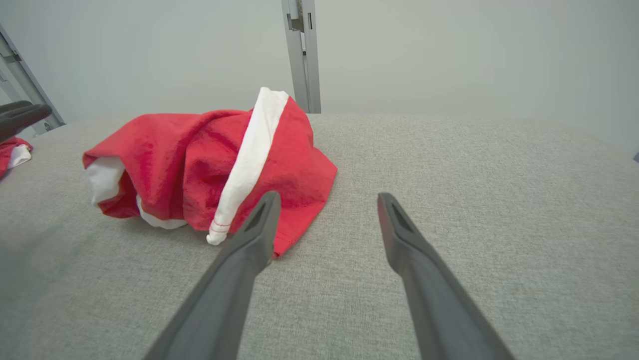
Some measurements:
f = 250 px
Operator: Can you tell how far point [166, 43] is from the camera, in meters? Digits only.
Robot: 0.694
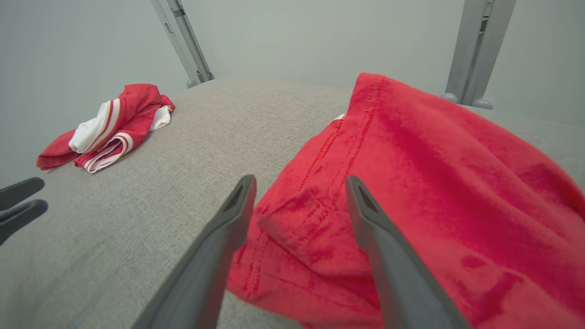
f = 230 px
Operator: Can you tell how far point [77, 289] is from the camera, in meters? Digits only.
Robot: 0.180
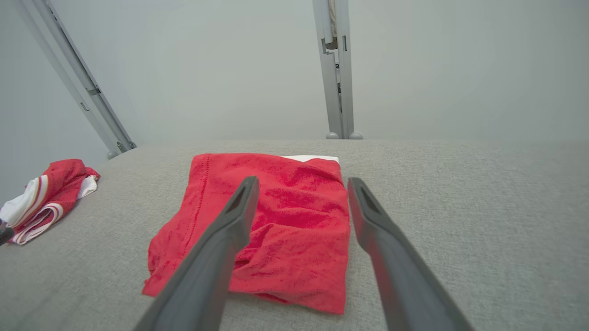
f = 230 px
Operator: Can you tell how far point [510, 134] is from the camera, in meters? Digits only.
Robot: 0.535
